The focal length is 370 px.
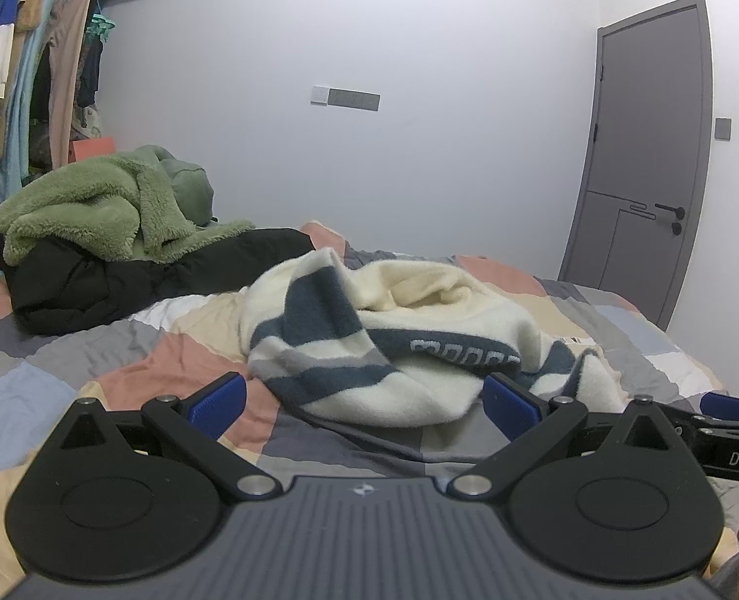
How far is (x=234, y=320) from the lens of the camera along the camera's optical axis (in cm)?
55.8

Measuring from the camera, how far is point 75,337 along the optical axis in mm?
411

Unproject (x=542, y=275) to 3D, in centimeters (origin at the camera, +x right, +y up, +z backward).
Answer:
(107.0, 14.8, -209.4)

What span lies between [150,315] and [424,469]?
0.463 m

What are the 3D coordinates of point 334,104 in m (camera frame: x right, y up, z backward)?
(-0.179, 1.006, -1.690)

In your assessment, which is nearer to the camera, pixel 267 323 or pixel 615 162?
pixel 267 323

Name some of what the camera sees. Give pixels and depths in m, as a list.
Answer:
- black coat (120, 283): 0.500 m
- grey door (650, 155): 1.263 m
- green fleece garment (86, 207): 0.508 m
- switch panel (346, 99): 1.683 m

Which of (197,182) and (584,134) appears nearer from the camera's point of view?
(197,182)

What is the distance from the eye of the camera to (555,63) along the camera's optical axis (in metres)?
1.588

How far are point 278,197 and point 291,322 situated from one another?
158.4cm

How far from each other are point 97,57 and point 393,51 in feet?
5.039

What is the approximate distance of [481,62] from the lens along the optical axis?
63.30 inches

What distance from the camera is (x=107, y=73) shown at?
1462mm

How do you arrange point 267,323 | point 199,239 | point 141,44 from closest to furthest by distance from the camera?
1. point 267,323
2. point 199,239
3. point 141,44

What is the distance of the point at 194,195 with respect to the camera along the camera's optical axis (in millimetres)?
754

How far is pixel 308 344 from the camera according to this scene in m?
0.430

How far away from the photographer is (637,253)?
1.392 meters

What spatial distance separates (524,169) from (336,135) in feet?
3.455
